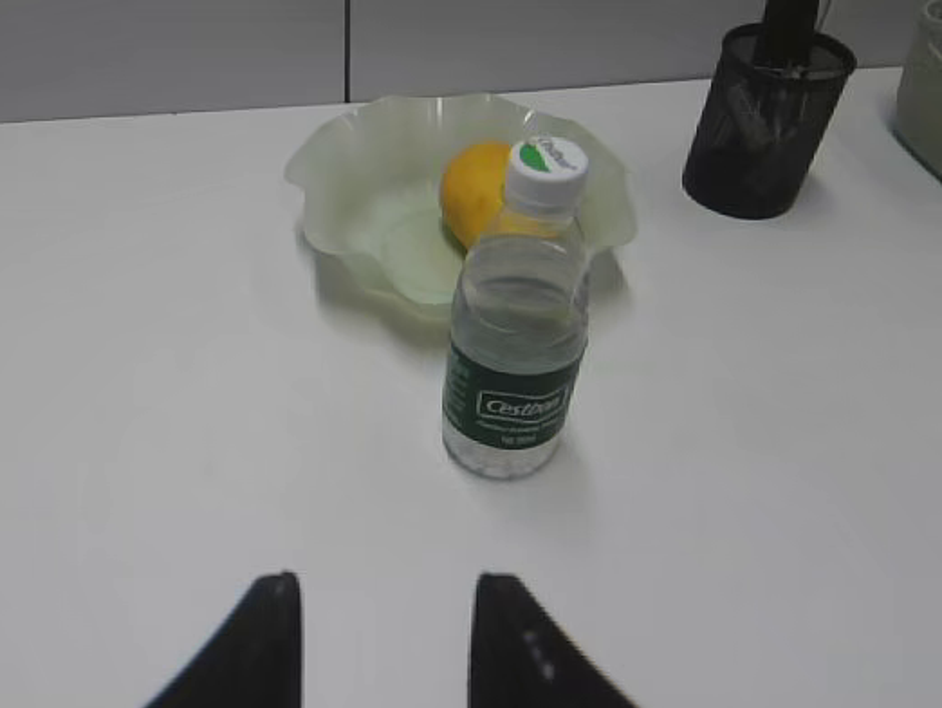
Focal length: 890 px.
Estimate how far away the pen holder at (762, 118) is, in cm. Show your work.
True size ≈ 7.4 cm
Edge pixels: (706, 103), (819, 138)
Size in pixels = √((819 − 706)² + (138 − 103)²) = 118 px
Distance = focal length × true size ÷ size in pixels = 890 × 7.4 ÷ 118 = 55.8 cm
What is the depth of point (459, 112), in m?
0.601
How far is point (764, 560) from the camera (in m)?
0.419
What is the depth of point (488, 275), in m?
0.371
